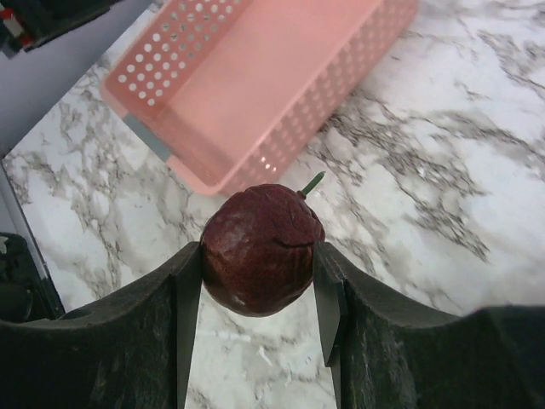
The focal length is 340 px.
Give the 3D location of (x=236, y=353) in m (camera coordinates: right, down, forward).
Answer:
(-0.036, 0.141, 0.320)

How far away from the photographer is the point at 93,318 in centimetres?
6.6

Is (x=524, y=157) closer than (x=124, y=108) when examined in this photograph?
Yes

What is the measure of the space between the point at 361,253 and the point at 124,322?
26.4 cm

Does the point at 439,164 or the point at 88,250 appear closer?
the point at 439,164

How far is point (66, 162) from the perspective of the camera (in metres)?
0.47

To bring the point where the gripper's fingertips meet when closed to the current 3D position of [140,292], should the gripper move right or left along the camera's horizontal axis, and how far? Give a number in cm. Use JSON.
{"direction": "left", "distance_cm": 2.9}

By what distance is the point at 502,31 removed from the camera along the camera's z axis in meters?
0.31

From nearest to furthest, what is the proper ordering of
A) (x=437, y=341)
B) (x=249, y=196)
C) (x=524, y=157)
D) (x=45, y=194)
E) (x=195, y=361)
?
(x=437, y=341)
(x=249, y=196)
(x=524, y=157)
(x=195, y=361)
(x=45, y=194)

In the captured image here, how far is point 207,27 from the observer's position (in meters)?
0.40

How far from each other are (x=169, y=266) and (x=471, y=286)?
255mm

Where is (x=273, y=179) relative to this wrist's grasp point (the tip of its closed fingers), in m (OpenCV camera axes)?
(0.006, -0.046, 0.196)

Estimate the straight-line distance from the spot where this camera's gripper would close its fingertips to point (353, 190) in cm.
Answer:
19.5

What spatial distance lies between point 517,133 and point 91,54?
1.906 feet

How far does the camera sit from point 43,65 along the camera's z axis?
1.639ft

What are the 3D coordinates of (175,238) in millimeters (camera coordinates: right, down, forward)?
(-110, 36, 376)

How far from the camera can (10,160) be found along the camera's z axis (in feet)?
1.69

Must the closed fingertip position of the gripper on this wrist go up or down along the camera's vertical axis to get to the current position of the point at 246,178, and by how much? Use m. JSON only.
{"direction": "up", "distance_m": 0.043}

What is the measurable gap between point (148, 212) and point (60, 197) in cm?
15.6

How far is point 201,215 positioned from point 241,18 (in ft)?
0.84

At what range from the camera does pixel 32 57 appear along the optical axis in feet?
1.60

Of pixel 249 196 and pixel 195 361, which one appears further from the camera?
pixel 195 361

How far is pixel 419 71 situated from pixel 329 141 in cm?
11.2

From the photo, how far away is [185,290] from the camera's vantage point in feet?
0.35

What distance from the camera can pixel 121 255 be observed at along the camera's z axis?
1.300 ft

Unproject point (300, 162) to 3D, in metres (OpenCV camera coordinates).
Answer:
(0.027, -0.045, 0.349)

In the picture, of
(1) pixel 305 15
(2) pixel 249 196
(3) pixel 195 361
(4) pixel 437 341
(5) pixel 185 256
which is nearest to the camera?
(4) pixel 437 341
